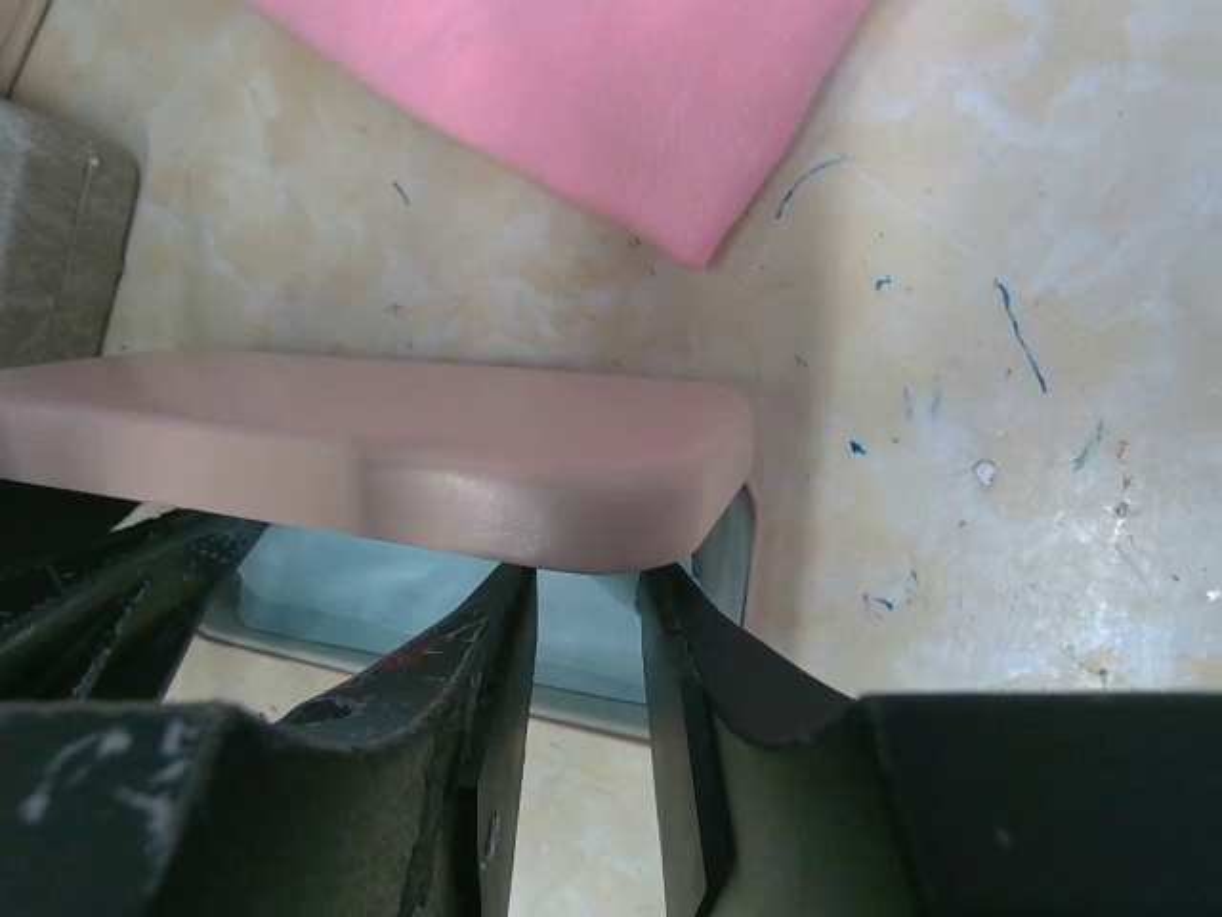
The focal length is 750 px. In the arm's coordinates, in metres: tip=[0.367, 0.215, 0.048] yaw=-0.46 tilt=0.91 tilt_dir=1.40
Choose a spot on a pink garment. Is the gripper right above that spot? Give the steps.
Pink garment: pixel (652, 109)
Spot straight below the gripper: (642, 547)
Offset right in the image: about 0.009 m
Offset up in the image: about 0.093 m
Image right, in the arm's axes = (cos(yaw), sin(yaw)) = (cos(-0.46), sin(-0.46)) = (0.896, -0.444)
Image up, in the arm's axes = (-sin(yaw), cos(yaw)) = (0.444, 0.896)
Move = offset right * image right + offset up * image up = 0.009 * (0.896, -0.444) + 0.093 * (0.444, 0.896) = (0.049, 0.079) m
Goal = tip + move = (0.367, 0.215) + (0.049, 0.079) = (0.416, 0.294) m
Length of the move = sqrt(0.049^2 + 0.079^2) = 0.093 m
Lined up (within 0.02 m)? 0.093 >= 0.02, so no
